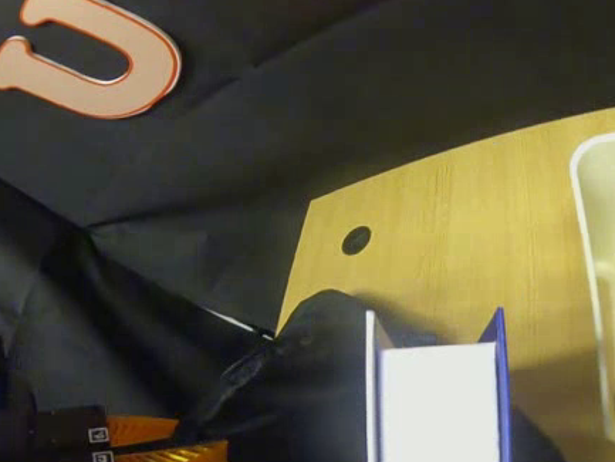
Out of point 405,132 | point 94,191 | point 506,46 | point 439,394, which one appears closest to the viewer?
point 439,394

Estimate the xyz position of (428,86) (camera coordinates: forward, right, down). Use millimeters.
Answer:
(570, 143, -225)

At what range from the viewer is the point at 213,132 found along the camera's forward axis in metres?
0.720

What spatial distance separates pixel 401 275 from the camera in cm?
61.6

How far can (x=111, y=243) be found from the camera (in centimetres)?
111.2

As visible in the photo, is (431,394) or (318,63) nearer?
(431,394)

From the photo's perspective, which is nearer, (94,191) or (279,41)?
(279,41)

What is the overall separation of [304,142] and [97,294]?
68.3cm

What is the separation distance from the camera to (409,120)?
25.46 inches

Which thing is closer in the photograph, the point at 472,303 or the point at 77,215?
the point at 472,303

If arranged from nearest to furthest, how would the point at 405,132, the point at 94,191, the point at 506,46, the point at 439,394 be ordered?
1. the point at 439,394
2. the point at 506,46
3. the point at 405,132
4. the point at 94,191

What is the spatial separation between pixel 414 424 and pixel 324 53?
0.535 metres

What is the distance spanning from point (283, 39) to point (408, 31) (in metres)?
0.145

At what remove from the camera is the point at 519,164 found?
58.2 centimetres

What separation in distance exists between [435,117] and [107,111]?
0.508 m

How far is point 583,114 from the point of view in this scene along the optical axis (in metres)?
0.551

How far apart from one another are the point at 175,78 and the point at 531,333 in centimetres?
58.9

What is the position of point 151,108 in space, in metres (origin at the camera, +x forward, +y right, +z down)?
(0.666, -0.249, -0.225)

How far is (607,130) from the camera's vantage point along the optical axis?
505mm

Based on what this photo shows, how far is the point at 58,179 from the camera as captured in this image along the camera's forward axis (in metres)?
0.874

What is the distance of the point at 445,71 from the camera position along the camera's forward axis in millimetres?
540

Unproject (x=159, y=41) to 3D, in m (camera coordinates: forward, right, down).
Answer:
(0.526, -0.204, -0.286)

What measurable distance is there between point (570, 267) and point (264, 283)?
853 mm
